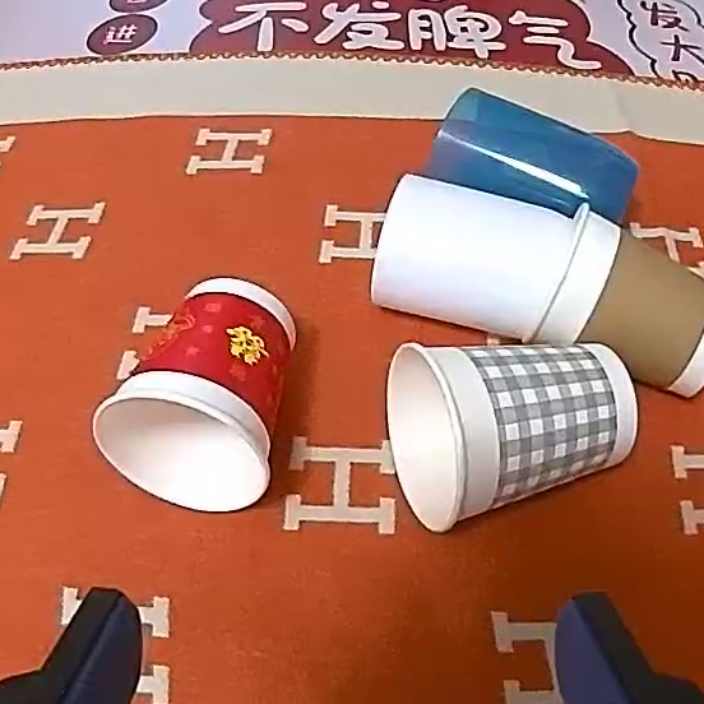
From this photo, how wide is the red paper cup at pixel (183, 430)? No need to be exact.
6 centimeters.

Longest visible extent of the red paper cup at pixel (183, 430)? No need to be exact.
10 centimeters.

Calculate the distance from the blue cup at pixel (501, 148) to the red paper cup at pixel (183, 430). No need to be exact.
22 centimeters.

